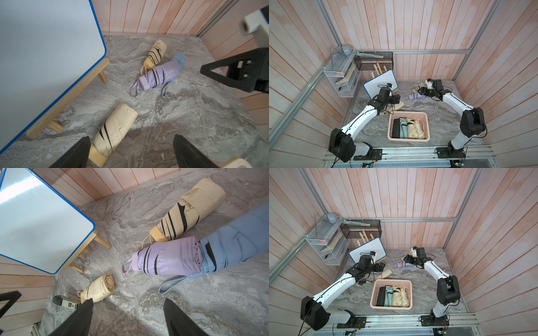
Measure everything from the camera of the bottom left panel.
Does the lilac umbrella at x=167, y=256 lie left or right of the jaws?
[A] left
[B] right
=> [B] right
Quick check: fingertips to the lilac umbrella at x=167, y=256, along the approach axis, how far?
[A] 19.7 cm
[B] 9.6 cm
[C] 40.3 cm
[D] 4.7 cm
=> [B] 9.6 cm
